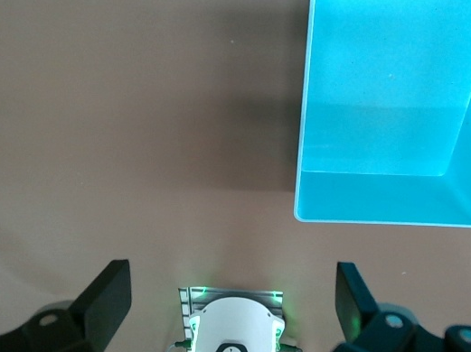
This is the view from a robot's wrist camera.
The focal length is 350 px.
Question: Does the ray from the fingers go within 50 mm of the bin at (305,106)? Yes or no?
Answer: No

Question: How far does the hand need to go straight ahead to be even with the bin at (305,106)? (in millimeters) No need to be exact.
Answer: 215 mm

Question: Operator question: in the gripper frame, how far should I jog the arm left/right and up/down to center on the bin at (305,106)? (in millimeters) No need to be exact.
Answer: Right 61 mm, up 74 mm

